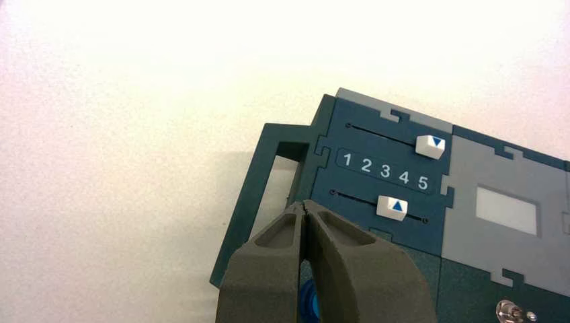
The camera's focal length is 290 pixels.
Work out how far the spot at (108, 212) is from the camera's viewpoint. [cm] 27
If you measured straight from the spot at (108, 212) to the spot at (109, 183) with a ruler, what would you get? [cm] 3
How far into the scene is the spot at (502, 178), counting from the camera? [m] 0.23
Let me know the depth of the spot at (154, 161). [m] 0.29
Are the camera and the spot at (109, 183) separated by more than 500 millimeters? no
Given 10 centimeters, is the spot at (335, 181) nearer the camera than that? no
